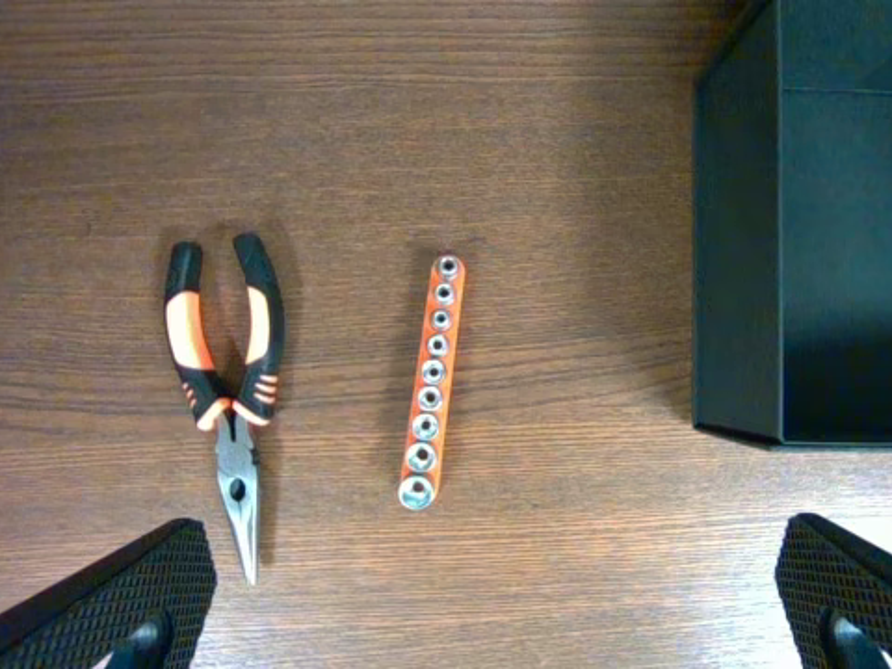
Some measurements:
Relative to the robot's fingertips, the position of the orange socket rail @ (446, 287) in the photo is higher.
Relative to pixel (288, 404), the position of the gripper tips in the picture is lower.
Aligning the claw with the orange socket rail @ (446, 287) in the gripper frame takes 1.0 inches left and 1.3 inches down.
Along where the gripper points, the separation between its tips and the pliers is 6.6 inches.
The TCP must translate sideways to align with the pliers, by 5.1 inches left.
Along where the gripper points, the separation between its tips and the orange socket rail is 7.8 inches.
